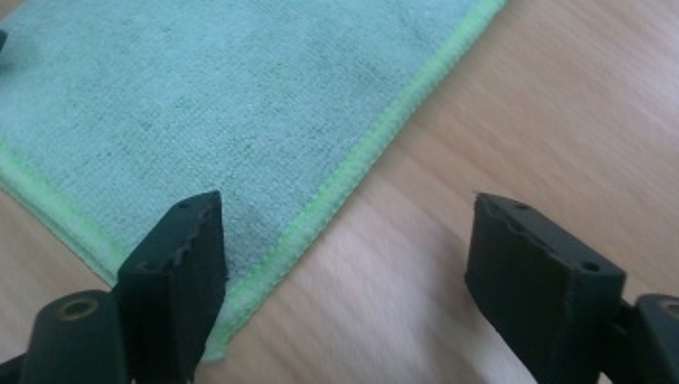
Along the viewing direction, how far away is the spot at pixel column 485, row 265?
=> ~8.6 cm
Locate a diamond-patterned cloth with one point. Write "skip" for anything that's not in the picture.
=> skip
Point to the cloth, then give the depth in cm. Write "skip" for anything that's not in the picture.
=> column 222, row 91, 11.4 cm
